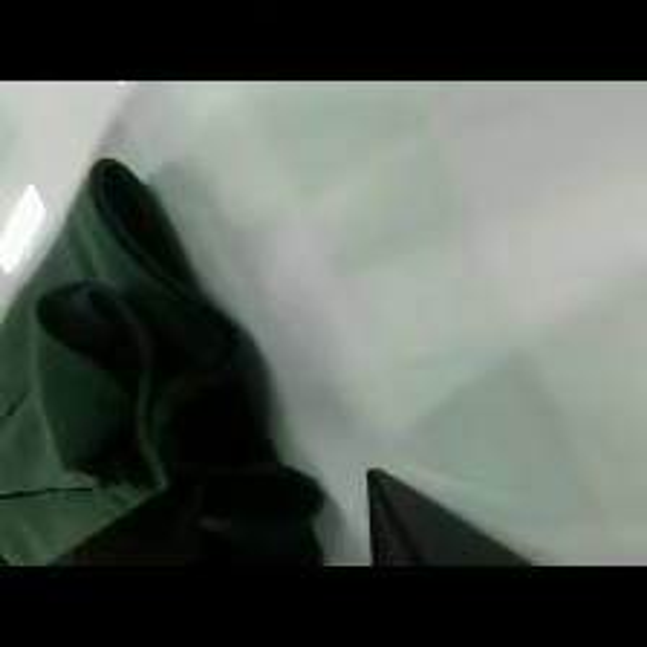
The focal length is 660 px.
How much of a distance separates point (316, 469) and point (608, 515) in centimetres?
8.7

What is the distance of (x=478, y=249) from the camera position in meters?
0.138

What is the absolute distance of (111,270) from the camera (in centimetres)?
19.4

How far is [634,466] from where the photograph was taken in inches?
5.22

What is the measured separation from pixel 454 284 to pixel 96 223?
0.105 meters

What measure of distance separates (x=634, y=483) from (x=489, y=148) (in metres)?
0.073

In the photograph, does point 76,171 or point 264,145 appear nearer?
point 264,145

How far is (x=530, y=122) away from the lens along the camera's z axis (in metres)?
0.121

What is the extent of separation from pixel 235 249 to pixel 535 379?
9.4 cm

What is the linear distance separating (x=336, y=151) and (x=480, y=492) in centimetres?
9.0

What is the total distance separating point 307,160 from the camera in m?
0.162

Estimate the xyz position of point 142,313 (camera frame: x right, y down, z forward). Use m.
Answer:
(-0.039, -0.013, 0.186)

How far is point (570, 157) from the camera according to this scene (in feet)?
0.387

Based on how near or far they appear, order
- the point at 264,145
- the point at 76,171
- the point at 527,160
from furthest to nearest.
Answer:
the point at 76,171 > the point at 264,145 > the point at 527,160

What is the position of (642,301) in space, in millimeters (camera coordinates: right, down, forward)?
(65, -10, 119)

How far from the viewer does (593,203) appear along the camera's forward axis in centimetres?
11.8

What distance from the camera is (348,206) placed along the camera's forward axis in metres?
0.158

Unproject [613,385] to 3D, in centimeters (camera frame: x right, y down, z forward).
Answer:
(6.5, 0.5, 12.9)

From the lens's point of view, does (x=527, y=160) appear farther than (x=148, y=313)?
No

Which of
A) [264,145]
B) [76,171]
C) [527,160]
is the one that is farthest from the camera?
[76,171]

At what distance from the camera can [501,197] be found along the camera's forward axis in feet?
0.427

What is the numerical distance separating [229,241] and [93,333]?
48 millimetres
